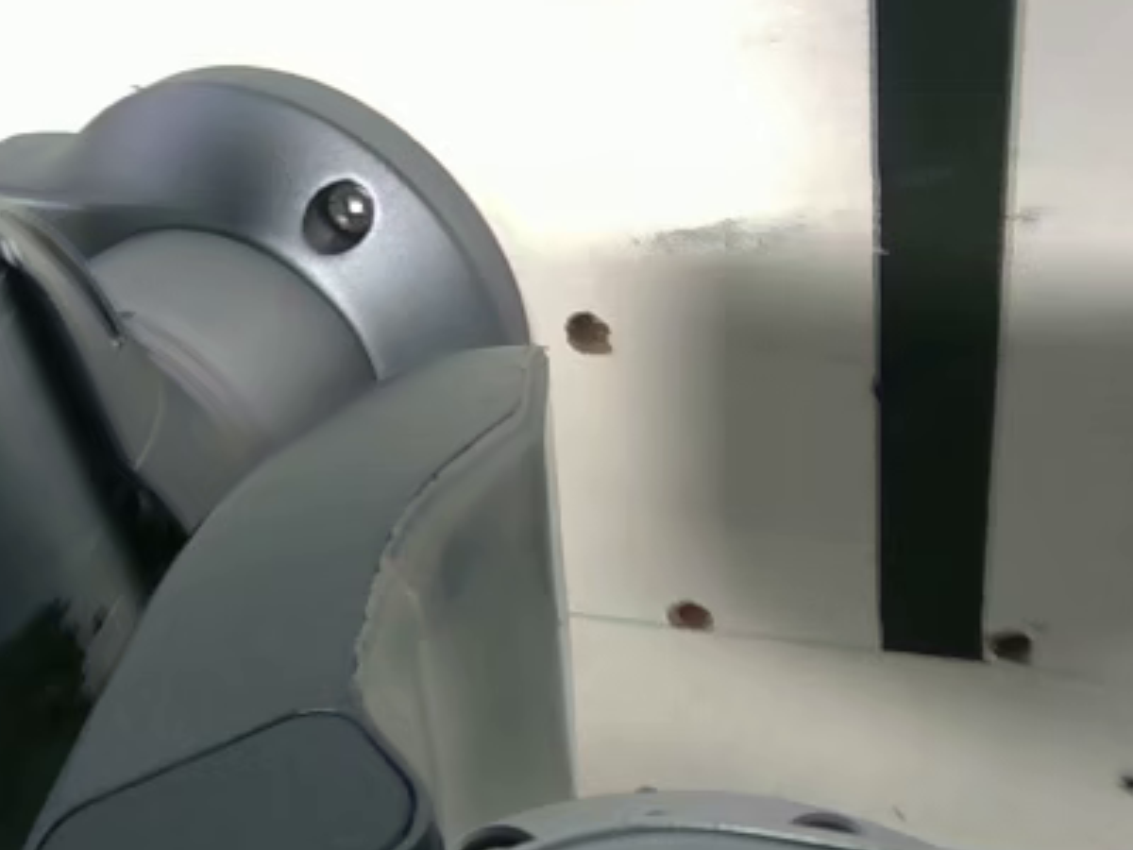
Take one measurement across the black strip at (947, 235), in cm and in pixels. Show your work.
Actual size ≈ 2.0 cm
Endpoints: (877, 233), (1008, 238)
Size in the image = √((1008 - 877)² + (238 - 233)²) = 131 px
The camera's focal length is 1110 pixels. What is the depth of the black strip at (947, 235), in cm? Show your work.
Depth = focal length × actual size / size in the image = 1110 × 2.0 / 131 = 16.9 cm
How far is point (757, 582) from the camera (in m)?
0.229
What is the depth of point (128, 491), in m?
0.153
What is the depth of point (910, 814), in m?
0.253
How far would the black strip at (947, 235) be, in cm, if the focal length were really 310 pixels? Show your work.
Depth = focal length × actual size / size in the image = 310 × 2.0 / 131 = 4.7 cm
